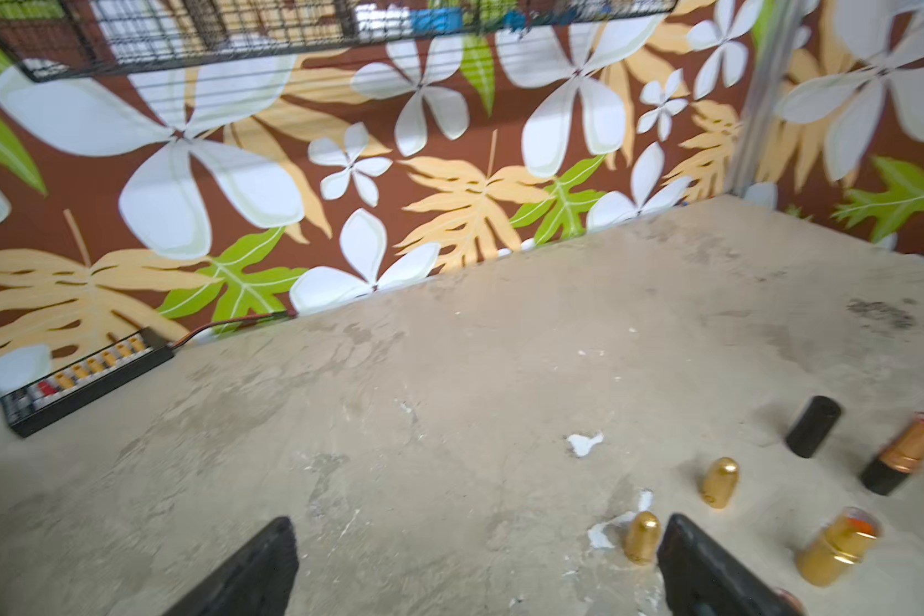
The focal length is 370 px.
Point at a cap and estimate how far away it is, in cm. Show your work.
Location: (812, 427)
Endpoints: (794, 453), (832, 398)
Size in the image = sqrt((832 - 794)**2 + (453 - 398)**2) = 67 px
True size ~ 4.9 cm
Depth = focal length * true size / size in the image = 370 * 4.9 / 67 = 27.1 cm
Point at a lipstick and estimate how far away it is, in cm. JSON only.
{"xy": [903, 455], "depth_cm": 25.3}
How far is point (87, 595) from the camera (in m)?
0.261
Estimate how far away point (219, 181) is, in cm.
43.9
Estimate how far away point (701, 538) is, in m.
0.083
